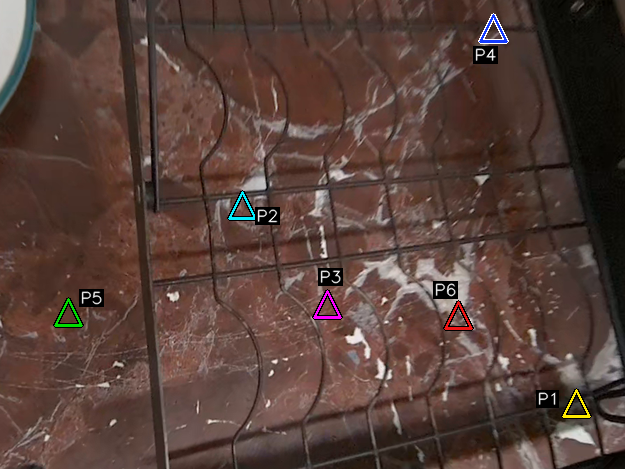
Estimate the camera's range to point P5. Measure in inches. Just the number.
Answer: 8.5
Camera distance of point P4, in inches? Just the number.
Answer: 14.5
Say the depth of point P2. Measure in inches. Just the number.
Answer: 10.4
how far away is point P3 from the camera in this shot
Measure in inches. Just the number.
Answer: 10.9
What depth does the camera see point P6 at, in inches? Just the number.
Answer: 12.3
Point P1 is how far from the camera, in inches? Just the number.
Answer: 13.2
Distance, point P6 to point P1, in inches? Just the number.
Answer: 3.7
